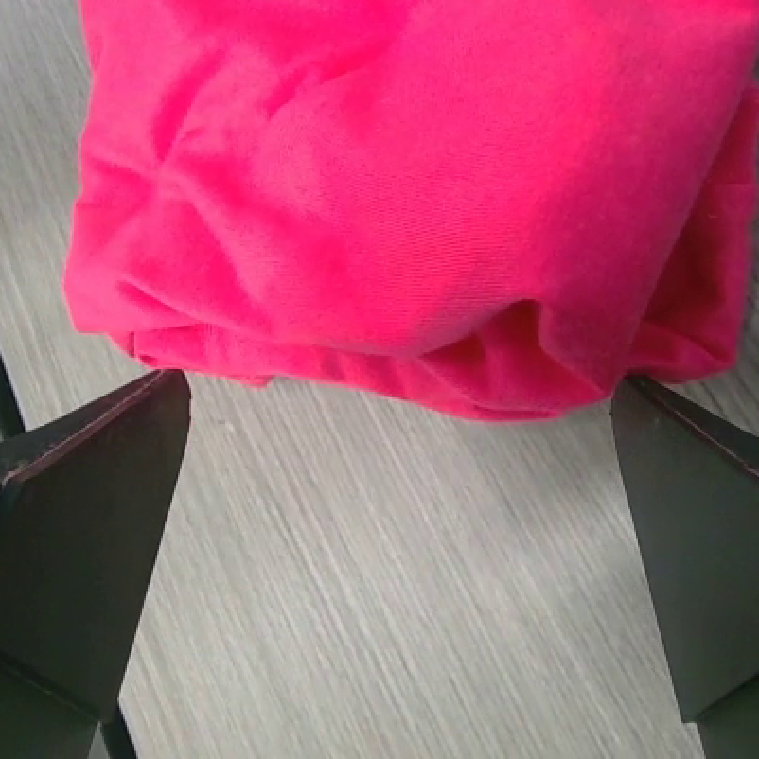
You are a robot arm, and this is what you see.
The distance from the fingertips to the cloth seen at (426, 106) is 0.056 meters.
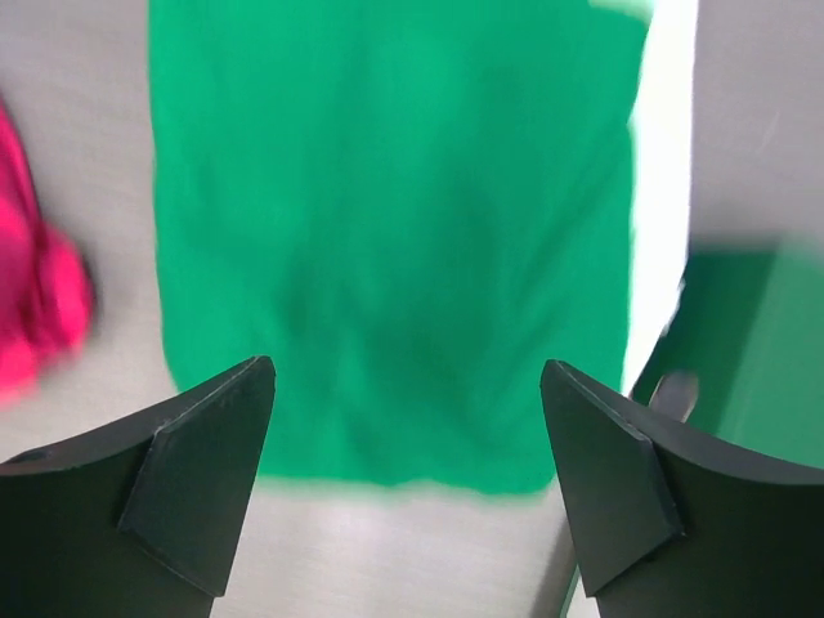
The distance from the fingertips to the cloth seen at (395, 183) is 0.088 meters.
